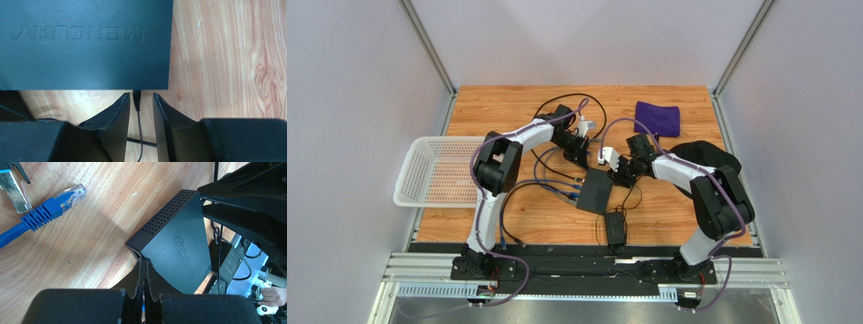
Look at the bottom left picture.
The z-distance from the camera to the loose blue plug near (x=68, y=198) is 10 cm.
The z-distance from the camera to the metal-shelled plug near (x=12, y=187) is 8 cm.
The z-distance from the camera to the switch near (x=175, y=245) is 17 cm.
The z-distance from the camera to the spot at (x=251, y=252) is 50 cm.
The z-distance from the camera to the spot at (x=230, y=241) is 36 cm.
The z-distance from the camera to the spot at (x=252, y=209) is 14 cm.
